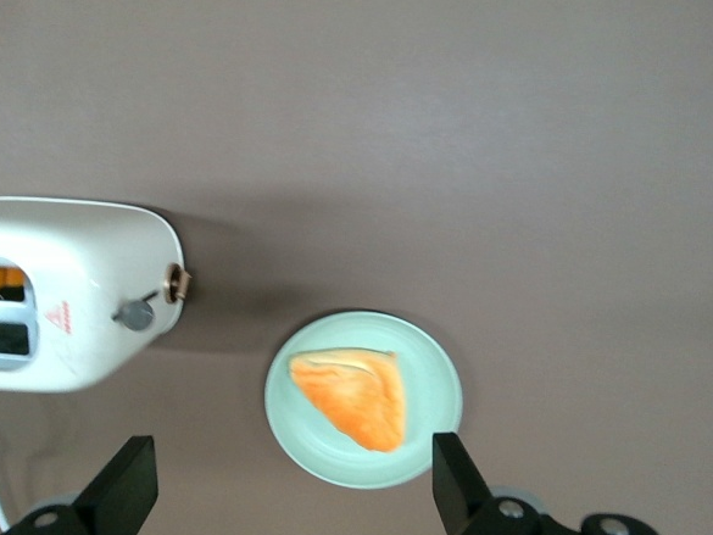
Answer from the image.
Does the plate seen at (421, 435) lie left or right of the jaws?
right
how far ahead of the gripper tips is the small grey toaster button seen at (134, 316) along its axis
~19.3 centimeters
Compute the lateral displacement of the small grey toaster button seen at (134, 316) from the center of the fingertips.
left: 13.5 centimeters
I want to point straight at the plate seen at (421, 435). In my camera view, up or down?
down
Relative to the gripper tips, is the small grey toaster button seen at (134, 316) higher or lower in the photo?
higher
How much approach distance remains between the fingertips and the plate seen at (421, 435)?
~32.8 centimeters
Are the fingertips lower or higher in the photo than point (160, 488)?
higher
